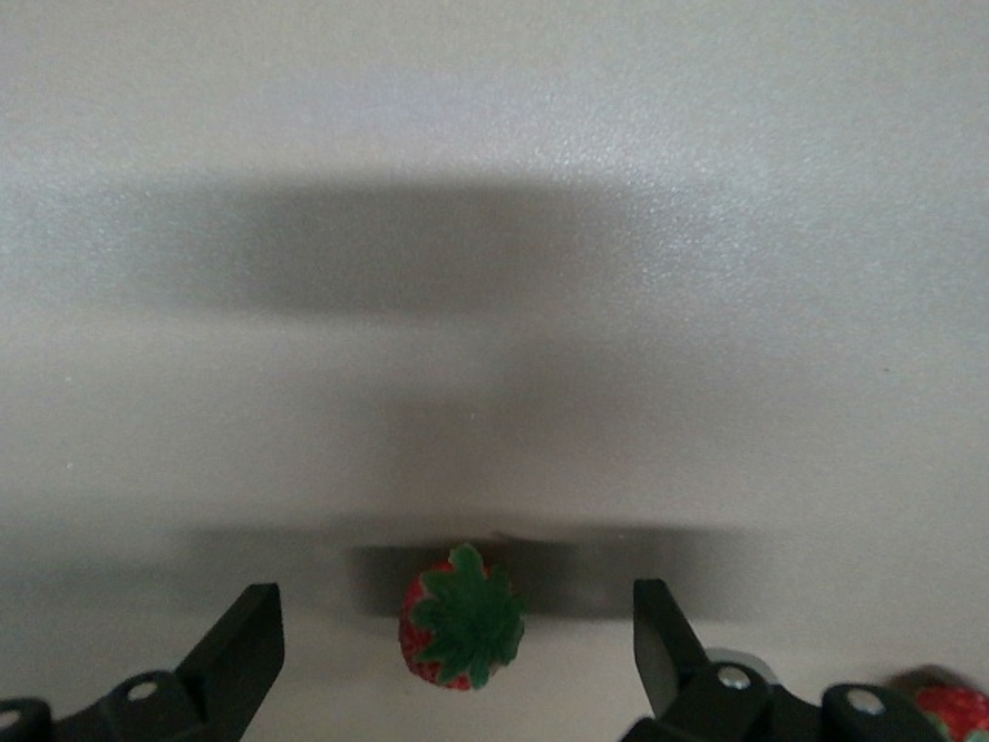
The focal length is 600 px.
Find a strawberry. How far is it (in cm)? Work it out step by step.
Location: (461, 629)
Opposite edges: (409, 669), (507, 577)
Size in pixels = sqrt((507 - 409)**2 + (669 - 577)**2) = 134 px
Physical size ~ 3.2 cm
Distance = focal length * physical size / size in pixels = 600 * 3.2 / 134 = 14.3 cm
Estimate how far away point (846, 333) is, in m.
0.14
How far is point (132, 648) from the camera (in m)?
0.17
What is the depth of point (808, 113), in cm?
13.0
